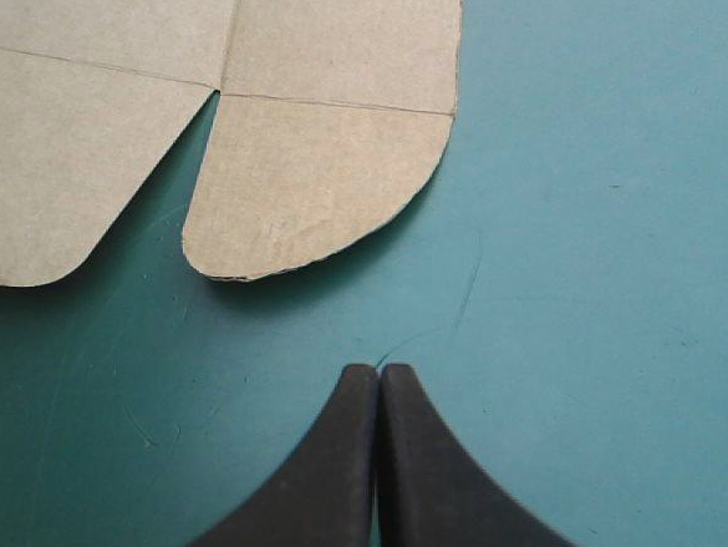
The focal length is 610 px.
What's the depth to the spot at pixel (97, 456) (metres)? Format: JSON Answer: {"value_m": 0.211}
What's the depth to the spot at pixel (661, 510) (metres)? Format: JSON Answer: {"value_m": 0.206}
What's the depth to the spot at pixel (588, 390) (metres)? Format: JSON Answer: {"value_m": 0.217}
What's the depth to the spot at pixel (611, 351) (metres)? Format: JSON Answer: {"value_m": 0.222}
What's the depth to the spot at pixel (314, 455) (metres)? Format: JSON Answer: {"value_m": 0.086}
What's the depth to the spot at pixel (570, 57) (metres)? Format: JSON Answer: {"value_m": 0.258}
